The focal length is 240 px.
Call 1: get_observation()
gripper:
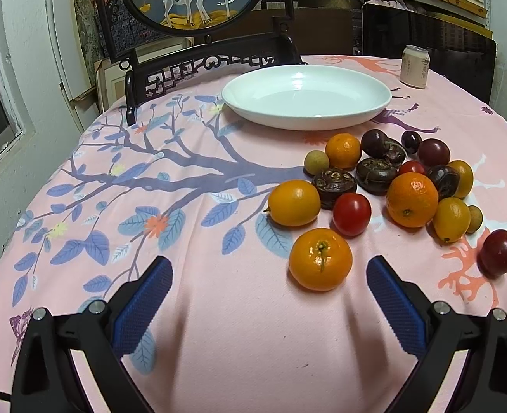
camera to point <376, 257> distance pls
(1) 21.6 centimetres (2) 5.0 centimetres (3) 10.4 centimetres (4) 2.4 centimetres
(3)

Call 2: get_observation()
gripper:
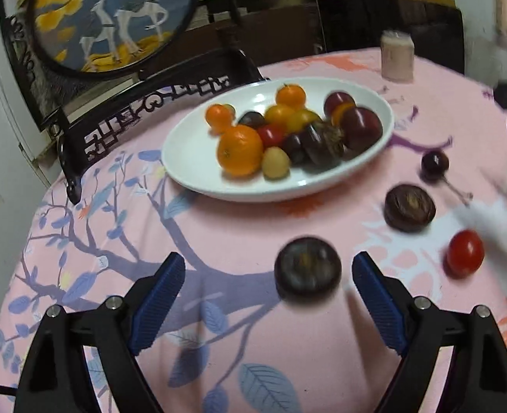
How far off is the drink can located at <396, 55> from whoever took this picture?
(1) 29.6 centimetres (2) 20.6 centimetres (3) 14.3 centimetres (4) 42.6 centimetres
(1)

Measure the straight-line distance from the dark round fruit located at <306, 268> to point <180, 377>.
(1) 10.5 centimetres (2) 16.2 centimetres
(1)

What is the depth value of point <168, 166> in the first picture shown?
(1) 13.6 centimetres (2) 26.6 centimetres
(2)

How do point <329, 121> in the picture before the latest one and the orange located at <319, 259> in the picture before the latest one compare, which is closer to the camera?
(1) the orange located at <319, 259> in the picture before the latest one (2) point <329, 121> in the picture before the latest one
(1)

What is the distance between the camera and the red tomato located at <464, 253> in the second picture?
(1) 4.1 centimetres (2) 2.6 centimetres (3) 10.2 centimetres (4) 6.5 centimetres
(3)

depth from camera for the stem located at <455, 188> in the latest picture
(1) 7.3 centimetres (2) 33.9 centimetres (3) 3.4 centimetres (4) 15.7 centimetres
(4)

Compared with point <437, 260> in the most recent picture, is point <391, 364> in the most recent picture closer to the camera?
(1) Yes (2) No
(1)

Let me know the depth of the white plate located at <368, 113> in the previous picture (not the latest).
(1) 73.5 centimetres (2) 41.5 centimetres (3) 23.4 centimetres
(3)

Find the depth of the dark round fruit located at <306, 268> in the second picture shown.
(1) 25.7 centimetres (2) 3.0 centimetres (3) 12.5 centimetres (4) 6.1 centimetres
(3)

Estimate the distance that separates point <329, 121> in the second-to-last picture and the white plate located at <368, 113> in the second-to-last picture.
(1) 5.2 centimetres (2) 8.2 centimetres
(1)

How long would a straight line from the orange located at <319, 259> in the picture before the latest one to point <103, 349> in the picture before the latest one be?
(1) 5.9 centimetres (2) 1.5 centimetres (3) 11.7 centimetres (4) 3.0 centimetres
(3)

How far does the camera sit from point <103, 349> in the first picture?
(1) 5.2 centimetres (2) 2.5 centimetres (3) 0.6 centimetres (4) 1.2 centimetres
(1)

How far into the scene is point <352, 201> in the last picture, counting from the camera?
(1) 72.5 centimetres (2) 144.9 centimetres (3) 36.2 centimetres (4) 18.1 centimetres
(4)

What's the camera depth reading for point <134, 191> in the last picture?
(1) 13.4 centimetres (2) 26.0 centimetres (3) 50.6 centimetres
(2)

